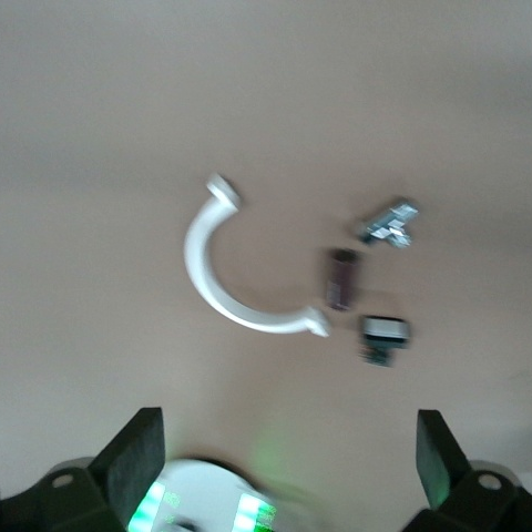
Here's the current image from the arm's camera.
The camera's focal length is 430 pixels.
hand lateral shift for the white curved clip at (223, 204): 3.2 in to the left
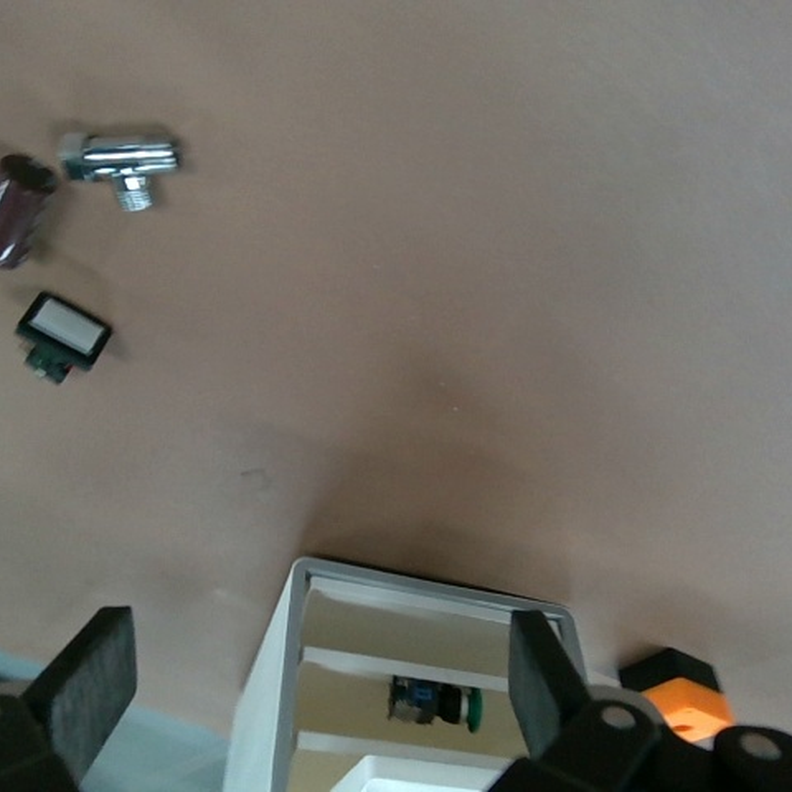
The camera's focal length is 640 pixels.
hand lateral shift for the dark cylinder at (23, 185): 6.6 in to the left
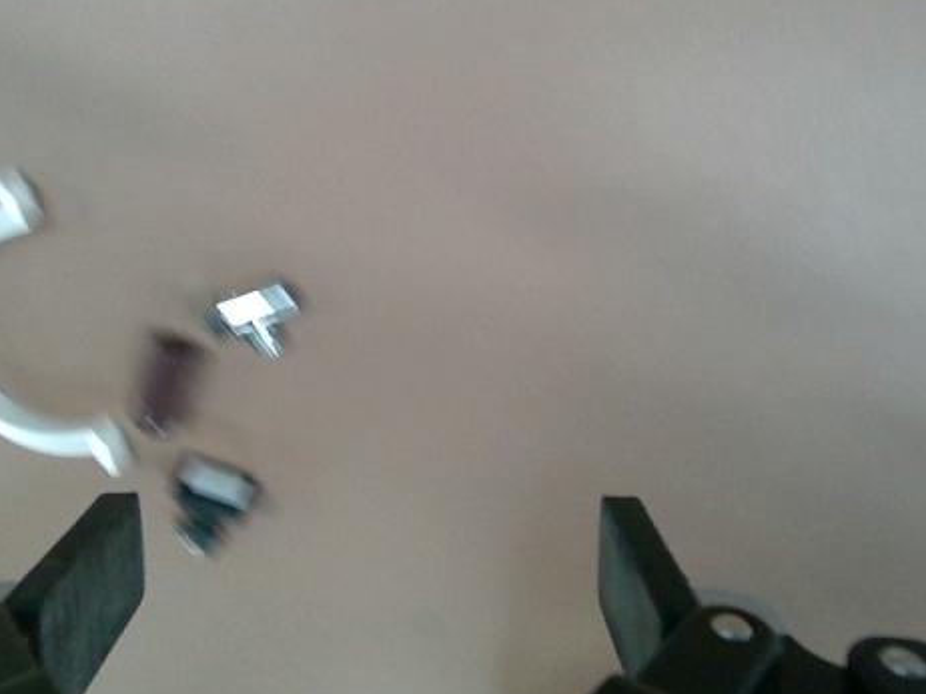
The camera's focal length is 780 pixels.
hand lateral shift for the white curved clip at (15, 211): 9.4 in to the left
